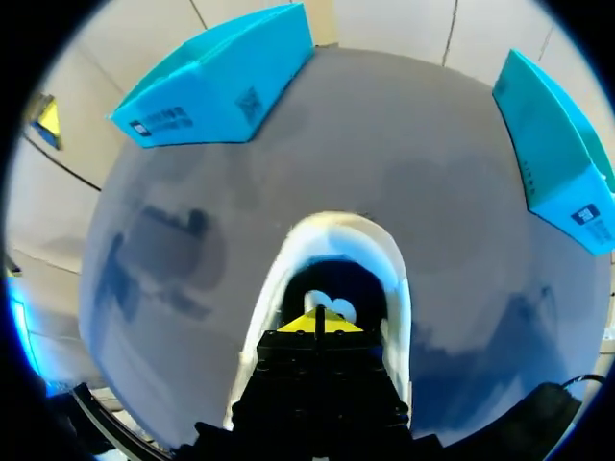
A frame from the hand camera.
<question>Determine whether the point at (409, 100) is positioned at a distance of less than 100 millimeters from the camera.</question>
<answer>no</answer>
<question>Determine whether the point at (311, 116) is positioned at a distance of less than 570 millimeters from the camera.</question>
<answer>yes</answer>
<question>Determine whether the point at (456, 258) is positioned at a distance of less than 400 millimeters from the camera.</question>
<answer>yes</answer>
<question>Determine whether the point at (194, 132) is positioned at a distance of less than 100 millimeters from the camera.</question>
<answer>no</answer>
